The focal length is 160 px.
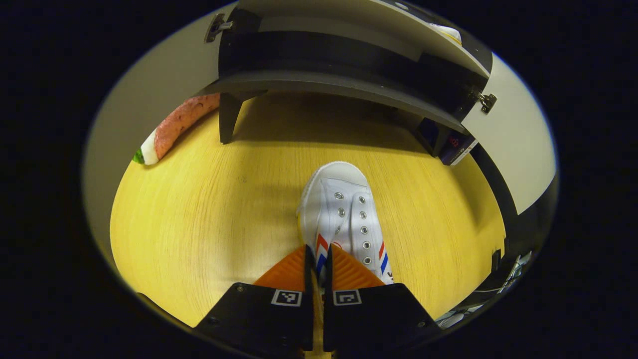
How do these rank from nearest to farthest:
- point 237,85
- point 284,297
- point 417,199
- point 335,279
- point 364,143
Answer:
point 284,297
point 335,279
point 237,85
point 417,199
point 364,143

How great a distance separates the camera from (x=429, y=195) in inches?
10.06

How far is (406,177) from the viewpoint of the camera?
26.9cm

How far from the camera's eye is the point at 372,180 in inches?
9.91

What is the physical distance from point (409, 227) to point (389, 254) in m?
0.062

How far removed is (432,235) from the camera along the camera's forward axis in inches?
8.18

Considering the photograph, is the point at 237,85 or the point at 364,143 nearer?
the point at 237,85

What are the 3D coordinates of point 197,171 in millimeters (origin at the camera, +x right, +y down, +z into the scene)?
(-207, -22, 211)

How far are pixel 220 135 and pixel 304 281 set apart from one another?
11.01 inches

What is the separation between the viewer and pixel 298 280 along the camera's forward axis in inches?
3.49

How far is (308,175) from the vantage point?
9.46 inches

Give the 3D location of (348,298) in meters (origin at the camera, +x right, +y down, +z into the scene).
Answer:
(0.016, 0.073, 0.066)

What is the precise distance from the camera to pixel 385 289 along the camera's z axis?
6.9 cm

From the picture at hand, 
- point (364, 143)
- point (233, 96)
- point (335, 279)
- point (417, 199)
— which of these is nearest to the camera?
point (335, 279)

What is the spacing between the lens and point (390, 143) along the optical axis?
32.0cm

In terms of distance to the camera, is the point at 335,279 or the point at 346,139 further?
the point at 346,139

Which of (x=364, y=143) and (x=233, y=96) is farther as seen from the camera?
(x=364, y=143)

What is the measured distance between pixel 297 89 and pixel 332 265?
0.209 meters

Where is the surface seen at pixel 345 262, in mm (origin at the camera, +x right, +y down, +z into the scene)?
(21, 72, 112)

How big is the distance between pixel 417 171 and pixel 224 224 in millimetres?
356

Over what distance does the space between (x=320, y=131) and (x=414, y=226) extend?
0.862ft

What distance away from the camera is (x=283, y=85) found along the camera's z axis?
0.151m

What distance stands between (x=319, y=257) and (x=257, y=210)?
0.115 metres
